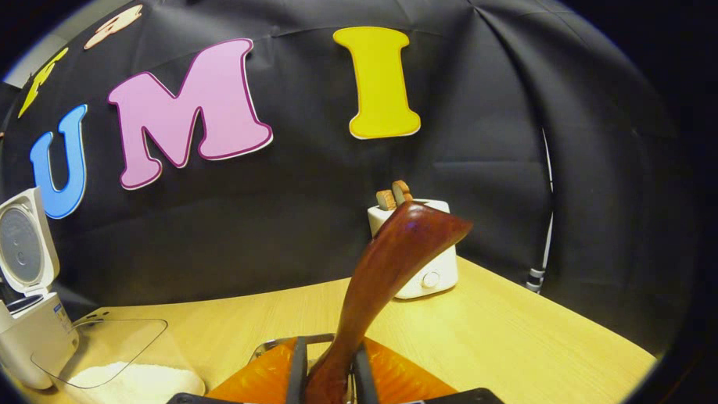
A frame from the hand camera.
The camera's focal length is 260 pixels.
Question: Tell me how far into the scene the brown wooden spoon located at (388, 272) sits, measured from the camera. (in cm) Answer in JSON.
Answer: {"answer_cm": 8.9}

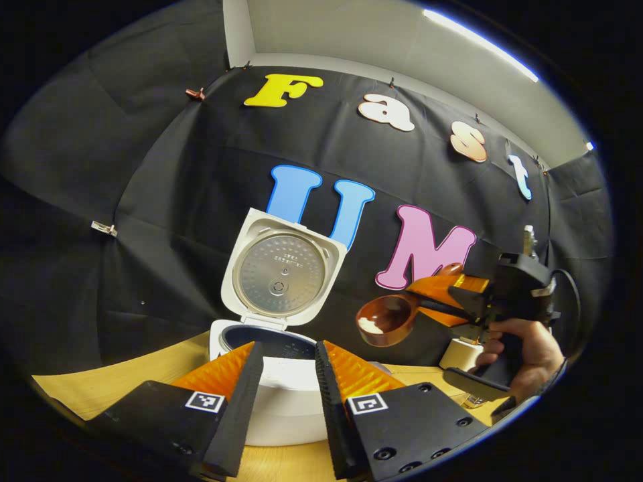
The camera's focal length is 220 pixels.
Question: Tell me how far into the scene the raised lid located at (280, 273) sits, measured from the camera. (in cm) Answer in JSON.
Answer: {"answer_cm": 42.7}

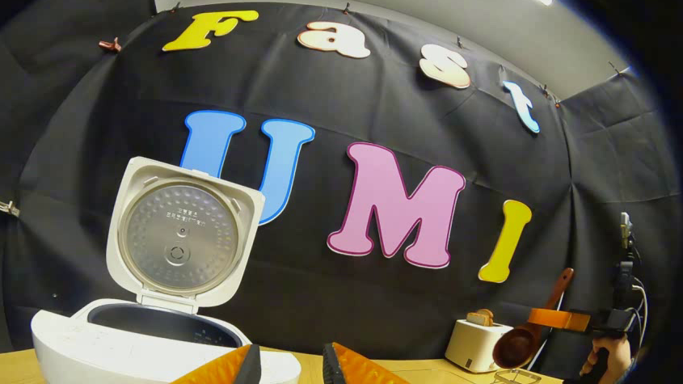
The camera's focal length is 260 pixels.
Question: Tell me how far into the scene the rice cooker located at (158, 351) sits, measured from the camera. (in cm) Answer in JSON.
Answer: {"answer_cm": 10.2}

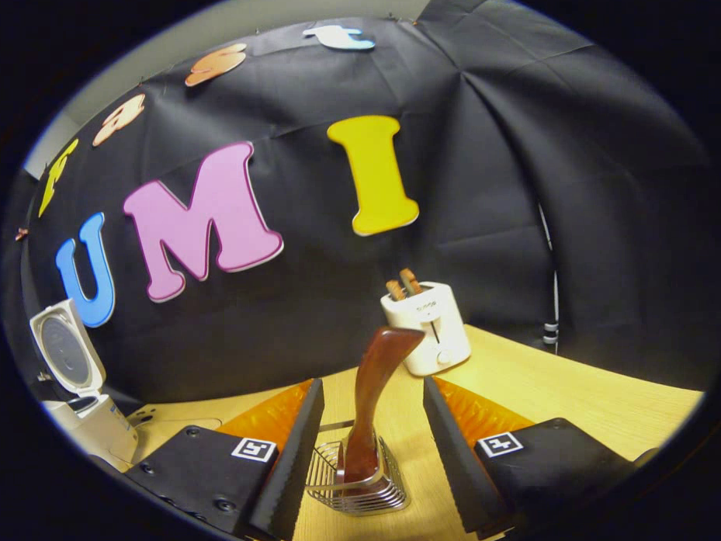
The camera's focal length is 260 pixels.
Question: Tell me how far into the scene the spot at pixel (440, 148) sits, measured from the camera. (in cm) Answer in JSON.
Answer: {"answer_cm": 50.5}

